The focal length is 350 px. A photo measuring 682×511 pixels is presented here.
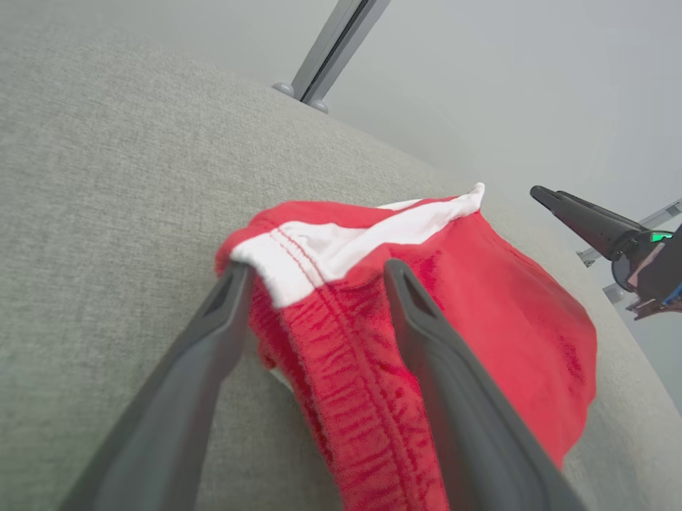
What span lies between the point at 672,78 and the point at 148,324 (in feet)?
3.136

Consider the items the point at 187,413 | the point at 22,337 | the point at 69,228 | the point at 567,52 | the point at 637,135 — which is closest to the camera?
the point at 187,413

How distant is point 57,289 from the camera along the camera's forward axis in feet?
0.363

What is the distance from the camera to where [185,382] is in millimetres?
65

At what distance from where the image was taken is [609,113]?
2.294 feet

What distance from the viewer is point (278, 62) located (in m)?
0.537

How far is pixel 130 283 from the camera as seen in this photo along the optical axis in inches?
4.93

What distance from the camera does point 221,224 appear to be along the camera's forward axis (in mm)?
163

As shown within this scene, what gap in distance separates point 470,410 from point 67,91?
208mm

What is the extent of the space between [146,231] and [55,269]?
0.035m

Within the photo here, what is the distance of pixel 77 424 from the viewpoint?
0.097m

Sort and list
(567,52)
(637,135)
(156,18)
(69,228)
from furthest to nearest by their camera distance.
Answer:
(637,135) > (567,52) > (156,18) > (69,228)

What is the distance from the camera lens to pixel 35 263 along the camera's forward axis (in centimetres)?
11.1

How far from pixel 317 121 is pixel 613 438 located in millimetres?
344

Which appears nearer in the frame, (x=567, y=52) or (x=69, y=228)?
(x=69, y=228)

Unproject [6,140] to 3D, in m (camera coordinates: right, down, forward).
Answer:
(-0.131, -0.045, 0.126)

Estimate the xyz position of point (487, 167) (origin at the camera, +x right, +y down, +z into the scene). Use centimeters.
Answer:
(33.1, -19.8, 78.7)

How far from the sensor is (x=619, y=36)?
1.874 ft

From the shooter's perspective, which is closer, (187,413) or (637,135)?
(187,413)

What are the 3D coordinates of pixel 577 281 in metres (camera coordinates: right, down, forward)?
(0.290, 0.032, 0.430)

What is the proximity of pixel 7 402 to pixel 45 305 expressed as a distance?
0.030 metres

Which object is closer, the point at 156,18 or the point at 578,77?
the point at 156,18

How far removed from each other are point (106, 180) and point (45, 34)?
108 mm
